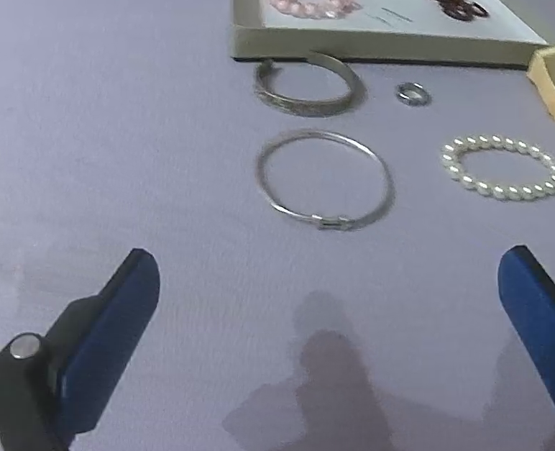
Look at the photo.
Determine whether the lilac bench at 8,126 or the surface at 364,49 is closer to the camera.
It looks like the lilac bench at 8,126 is nearer.
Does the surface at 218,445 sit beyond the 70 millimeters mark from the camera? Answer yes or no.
yes
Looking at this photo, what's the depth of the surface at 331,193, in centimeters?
About 22.5 centimeters.
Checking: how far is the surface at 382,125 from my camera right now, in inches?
10.4 inches from the camera.
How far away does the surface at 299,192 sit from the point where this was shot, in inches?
The depth is 8.9 inches.
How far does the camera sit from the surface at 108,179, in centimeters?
Its depth is about 22.3 centimeters.
